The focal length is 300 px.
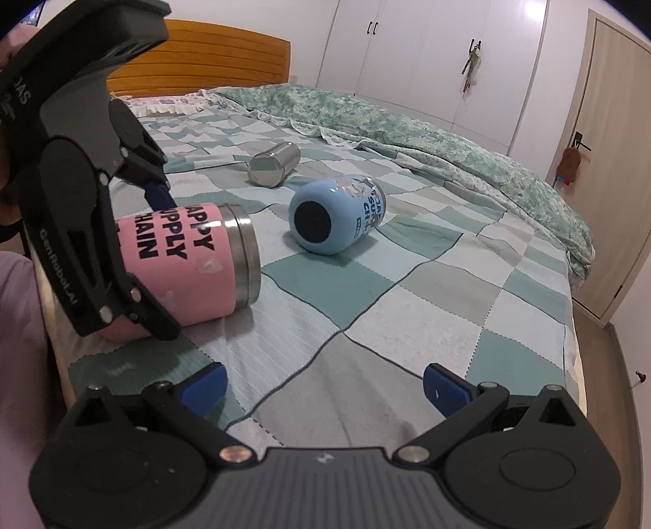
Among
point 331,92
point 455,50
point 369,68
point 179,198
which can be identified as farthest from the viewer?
point 369,68

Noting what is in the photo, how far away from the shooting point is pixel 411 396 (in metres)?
0.183

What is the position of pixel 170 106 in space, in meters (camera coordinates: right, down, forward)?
(-0.706, -0.844, 1.022)

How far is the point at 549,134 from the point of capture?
1.335 meters

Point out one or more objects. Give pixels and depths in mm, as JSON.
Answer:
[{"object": "pink cup", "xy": [191, 261], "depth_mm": 160}, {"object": "steel cup", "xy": [275, 163], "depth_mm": 461}, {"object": "blue cup", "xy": [338, 216], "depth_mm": 293}, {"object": "folded green quilt", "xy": [407, 122], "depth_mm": 944}, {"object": "wooden headboard", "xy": [212, 61], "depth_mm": 1368}, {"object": "checked bedspread", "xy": [407, 309], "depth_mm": 268}]

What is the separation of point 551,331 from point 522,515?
1.059 feet

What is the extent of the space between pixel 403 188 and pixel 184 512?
72.1 centimetres

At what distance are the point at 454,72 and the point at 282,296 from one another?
87.03 inches

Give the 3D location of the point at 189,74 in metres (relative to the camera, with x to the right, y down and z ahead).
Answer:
(-0.829, -1.319, 1.308)

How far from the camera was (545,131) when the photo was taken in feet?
4.422

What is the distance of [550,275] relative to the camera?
41.6cm

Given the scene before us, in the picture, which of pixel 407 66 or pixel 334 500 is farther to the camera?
pixel 407 66

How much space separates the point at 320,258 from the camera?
1.049 feet

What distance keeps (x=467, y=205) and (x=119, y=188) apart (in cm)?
76.3

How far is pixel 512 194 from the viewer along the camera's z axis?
2.405 ft

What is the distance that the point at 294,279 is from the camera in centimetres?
27.4

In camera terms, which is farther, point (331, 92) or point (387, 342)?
point (331, 92)

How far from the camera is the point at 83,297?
0.093 meters
